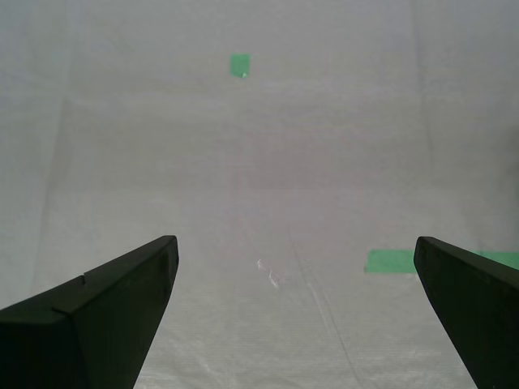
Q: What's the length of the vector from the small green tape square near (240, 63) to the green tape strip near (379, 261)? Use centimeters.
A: 21.6
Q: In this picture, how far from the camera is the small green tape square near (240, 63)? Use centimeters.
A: 29.8
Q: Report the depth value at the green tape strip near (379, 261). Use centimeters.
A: 25.5
